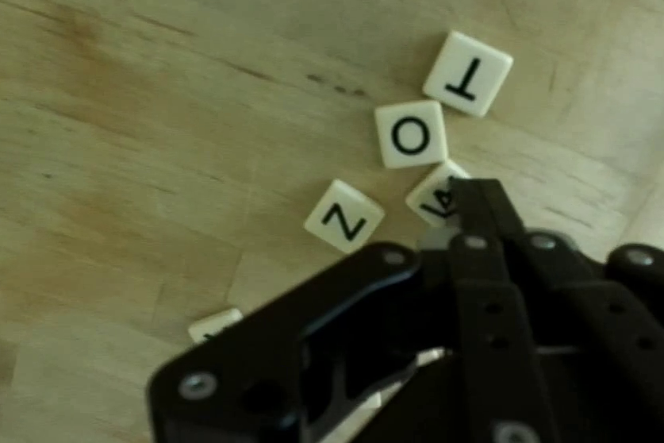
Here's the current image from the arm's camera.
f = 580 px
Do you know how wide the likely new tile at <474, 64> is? ~0.8 in.
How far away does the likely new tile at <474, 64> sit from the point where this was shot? ~6.3 in.
